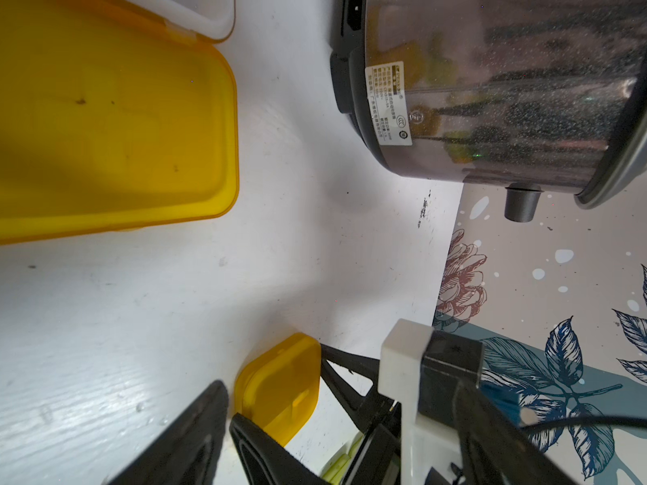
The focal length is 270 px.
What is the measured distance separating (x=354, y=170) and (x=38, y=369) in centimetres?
22.2

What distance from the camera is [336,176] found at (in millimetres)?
230

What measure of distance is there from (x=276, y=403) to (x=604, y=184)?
0.763 ft

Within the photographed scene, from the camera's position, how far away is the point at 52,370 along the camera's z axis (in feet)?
0.36

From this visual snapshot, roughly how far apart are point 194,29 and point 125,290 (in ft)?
0.34

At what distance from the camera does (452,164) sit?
0.18 m

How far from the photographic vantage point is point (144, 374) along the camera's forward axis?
13.7cm

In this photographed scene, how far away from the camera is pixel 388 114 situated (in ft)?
0.57

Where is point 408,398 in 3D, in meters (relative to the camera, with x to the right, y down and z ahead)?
(0.041, 0.070, 0.131)

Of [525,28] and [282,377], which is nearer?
[525,28]

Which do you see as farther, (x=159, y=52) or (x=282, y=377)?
(x=282, y=377)

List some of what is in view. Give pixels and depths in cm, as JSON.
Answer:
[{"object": "open yellow pillbox", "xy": [77, 117], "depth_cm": 9.9}]

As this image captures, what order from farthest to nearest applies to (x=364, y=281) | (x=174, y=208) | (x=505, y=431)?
(x=364, y=281) > (x=174, y=208) > (x=505, y=431)

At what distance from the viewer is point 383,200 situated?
31.2 centimetres

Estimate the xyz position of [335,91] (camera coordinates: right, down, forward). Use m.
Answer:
(0.010, -0.107, 0.204)

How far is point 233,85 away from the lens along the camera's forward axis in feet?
0.43

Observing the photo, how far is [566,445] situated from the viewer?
0.53 metres

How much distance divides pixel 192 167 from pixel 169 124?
19mm
